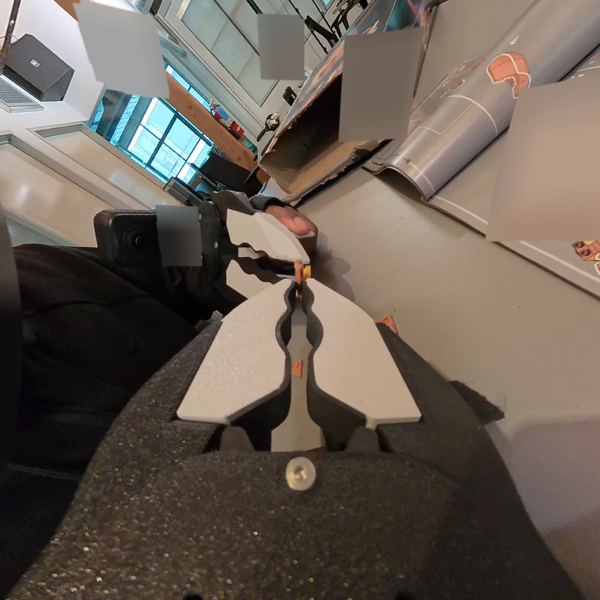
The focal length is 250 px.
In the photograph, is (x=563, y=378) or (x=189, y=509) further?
(x=563, y=378)

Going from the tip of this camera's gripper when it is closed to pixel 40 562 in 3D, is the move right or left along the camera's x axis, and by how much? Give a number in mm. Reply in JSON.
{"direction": "left", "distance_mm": 43}

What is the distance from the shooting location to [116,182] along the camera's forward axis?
3.079m

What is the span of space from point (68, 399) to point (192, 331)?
0.175m

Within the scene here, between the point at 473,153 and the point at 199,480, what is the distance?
9.12 inches

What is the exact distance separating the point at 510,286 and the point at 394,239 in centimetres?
9.7

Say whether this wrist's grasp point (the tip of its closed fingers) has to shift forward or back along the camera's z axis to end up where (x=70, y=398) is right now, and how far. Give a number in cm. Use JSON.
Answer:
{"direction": "forward", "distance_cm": 8.7}

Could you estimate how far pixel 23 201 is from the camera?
81.95 inches

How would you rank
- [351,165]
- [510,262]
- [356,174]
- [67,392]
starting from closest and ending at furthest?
[510,262] < [67,392] < [356,174] < [351,165]

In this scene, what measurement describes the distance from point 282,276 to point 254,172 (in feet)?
6.014

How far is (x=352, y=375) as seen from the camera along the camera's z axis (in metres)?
0.075

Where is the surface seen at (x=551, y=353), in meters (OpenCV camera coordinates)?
(0.105, 0.023, 0.105)

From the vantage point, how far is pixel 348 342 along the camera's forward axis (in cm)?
8.7

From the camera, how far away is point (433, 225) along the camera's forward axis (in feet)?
0.613

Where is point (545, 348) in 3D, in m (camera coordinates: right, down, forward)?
(0.105, 0.021, 0.107)

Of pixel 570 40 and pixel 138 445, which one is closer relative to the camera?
pixel 138 445

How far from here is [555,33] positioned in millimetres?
144

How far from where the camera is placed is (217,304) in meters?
0.419

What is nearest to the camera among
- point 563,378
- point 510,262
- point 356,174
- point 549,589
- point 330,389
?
point 549,589

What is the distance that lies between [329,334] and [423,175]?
0.155 meters

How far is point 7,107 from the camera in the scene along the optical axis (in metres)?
2.499

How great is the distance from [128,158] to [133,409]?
469.8cm

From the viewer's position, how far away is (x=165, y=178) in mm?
4599

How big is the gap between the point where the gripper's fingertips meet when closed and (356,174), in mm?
247

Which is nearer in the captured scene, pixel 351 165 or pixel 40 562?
pixel 40 562

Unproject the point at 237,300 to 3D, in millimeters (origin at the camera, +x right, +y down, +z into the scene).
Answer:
(-56, 0, 223)

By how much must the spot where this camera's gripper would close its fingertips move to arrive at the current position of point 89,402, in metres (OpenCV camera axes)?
(-0.198, 0.106, 0.094)
